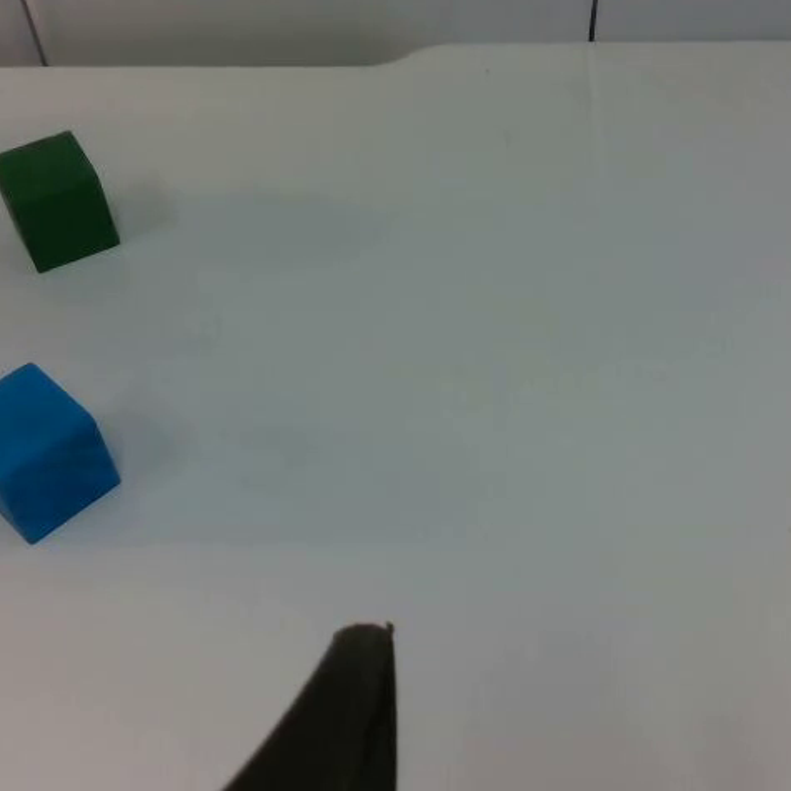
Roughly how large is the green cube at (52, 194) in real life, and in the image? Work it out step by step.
Actual span: about 6.6 cm
Edges: (33, 142), (76, 258)
Apparent span = sqrt((76 - 33)^2 + (258 - 142)^2) = 124 px
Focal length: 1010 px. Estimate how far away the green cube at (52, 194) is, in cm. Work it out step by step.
Distance = focal length * actual span / apparent span = 1010 * 6.6 / 124 = 53.8 cm
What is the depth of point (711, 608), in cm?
43.3
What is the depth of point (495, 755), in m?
0.394
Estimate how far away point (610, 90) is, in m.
0.683
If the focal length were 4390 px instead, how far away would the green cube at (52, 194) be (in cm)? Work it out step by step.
Distance = focal length * actual span / apparent span = 4390 * 6.6 / 124 = 233.7 cm
